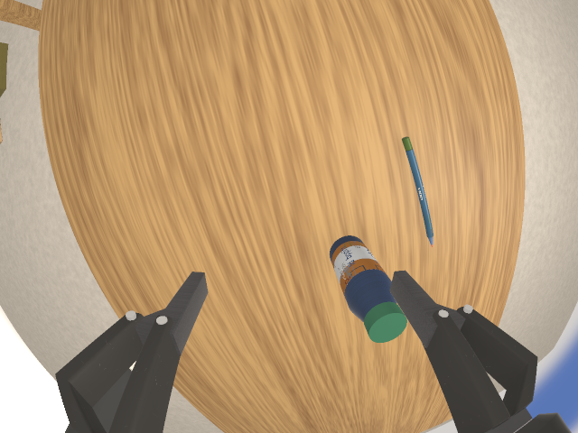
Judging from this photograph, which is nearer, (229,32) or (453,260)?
(229,32)

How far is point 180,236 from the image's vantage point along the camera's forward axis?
0.257 metres

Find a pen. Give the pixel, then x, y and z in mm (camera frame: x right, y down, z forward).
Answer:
(419, 188), at (145, -32, 239)

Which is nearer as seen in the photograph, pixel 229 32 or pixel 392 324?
pixel 392 324

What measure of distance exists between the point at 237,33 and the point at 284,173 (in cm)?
15.8

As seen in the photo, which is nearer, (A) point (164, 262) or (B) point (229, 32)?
(B) point (229, 32)

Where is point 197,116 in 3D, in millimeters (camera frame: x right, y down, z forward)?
(-93, -101, 218)

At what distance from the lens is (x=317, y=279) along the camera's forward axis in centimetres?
27.8

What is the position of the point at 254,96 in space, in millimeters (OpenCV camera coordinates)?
(-34, -117, 215)

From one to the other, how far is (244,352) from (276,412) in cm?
21.9

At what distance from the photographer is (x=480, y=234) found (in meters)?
0.270

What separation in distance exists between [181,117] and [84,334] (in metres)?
2.440

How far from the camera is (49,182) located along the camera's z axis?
1.033m

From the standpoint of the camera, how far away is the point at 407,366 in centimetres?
34.9

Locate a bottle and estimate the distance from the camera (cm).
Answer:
(367, 289), 17.2 cm

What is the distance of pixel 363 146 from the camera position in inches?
9.15

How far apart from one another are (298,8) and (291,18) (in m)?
0.016

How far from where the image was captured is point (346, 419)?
40.7 cm

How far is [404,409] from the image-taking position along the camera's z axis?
1.364ft
